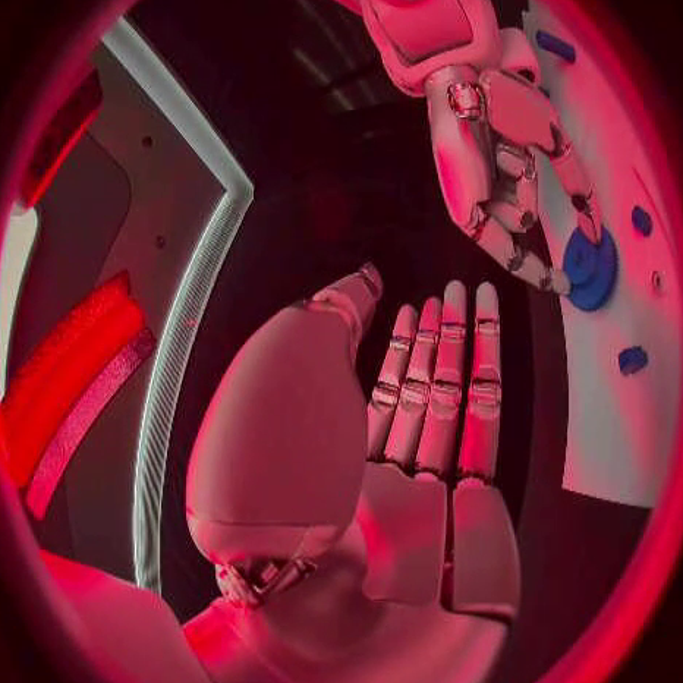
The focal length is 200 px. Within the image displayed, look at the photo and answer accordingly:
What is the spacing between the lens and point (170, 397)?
76.2 centimetres

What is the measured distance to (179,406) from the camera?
79.0 cm

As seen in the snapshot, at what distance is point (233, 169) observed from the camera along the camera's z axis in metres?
1.136

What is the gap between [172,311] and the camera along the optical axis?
841mm

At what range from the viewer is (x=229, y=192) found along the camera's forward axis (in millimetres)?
1158

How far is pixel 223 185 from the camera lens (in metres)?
1.099
